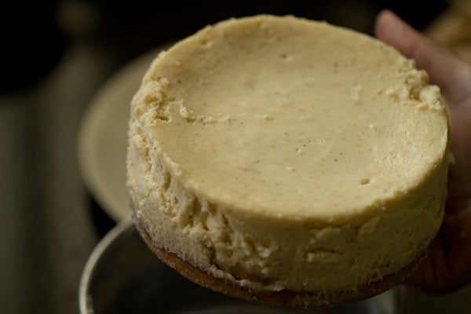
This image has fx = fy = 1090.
1. width of the round cheesecake at (287, 162) (inches)? Tell me briefly.
Probably around 6.1 inches.
2. For this image, determine the depth of the round cheesecake at (287, 162). I need it in inches. Tell me briefly.
I'd estimate 20.6 inches.
